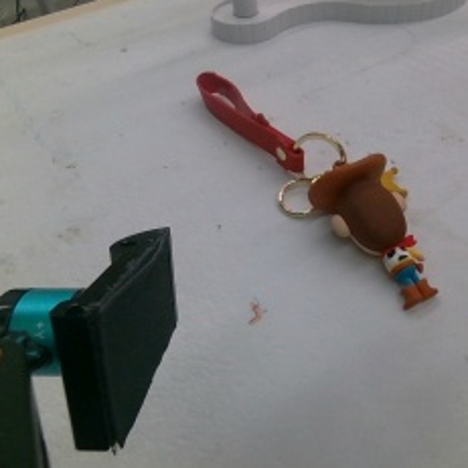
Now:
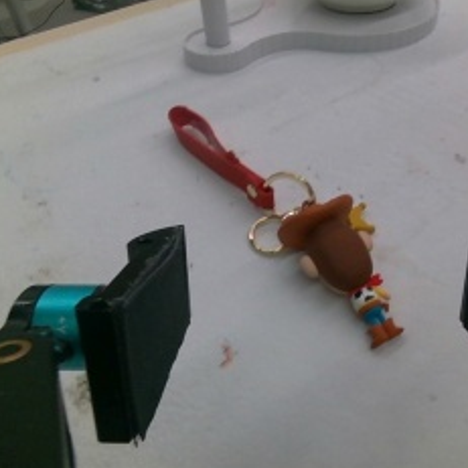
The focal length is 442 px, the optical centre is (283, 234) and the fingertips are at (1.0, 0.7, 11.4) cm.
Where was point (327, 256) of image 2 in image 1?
[359, 216]
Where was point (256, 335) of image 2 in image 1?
[285, 294]
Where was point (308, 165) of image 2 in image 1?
[338, 131]
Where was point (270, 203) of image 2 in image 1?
[300, 166]
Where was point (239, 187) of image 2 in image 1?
[267, 151]
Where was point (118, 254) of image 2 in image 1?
[148, 215]
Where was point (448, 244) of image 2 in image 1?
out of view
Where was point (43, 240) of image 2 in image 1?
[72, 200]
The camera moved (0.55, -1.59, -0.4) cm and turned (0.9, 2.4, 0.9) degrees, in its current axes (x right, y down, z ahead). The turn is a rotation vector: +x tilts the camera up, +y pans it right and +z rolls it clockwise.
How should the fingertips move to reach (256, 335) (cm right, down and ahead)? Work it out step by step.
Match in image 1: (285, 294)
Lens distortion: small
With the camera's turn undone = (285, 294) rotated by (-0.9, -2.4, -0.9) degrees = (267, 301)
Disparity in y = 301 − 335 = -34 px
Pixels from centre = 301 − 234 = 67 px
Depth = (focal length × move down − pixels from centre × move ahead) / disparity = (442 × (-1.59) − 67 × (-0.4)) / (-34) = (-702.78 − (-26.8)) / (-34) = -675.98 / (-34) = 19.9 cm
Right of the camera = (x − centre x) × depth / focal length = (256 − 283) × 19.9 / 442 = -1.2 cm
Down from the camera = (y − centre y) × depth / focal length = (335 − 234) × 19.9 / 442 = 4.5 cm
From the fingertips = (right, down, depth) − fingertips = (-1.2, 4.5, 19.9) − (1.0, 0.7, 11.4) = (-2.2, 3.8, 8.5) cm
Between the fingers? no
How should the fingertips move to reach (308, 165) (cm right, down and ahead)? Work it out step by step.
Match in image 1: (338, 131)
Lens distortion: small
With the camera's turn undone = (338, 131) rotated by (-0.9, -2.4, -0.9) degrees = (318, 138)
Disparity in y = 138 − 165 = -27 px
Pixels from centre = 138 − 234 = -96 px
Depth = (focal length × move down − pixels from centre × move ahead) / disparity = (442 × (-1.59) − (-96) × (-0.4)) / (-27) = (-702.78 − 38.4) / (-27) = -741.18 / (-27) = 27.5 cm
Right of the camera = (x − centre x) × depth / focal length = (308 − 283) × 27.5 / 442 = 1.6 cm
Down from the camera = (y − centre y) × depth / focal length = (165 − 234) × 27.5 / 442 = -4.3 cm
From the fingertips = (right, down, depth) − fingertips = (1.6, -4.3, 27.5) − (1.0, 0.7, 11.4) = (0.6, -5.0, 16.1) cm
Between the fingers? no
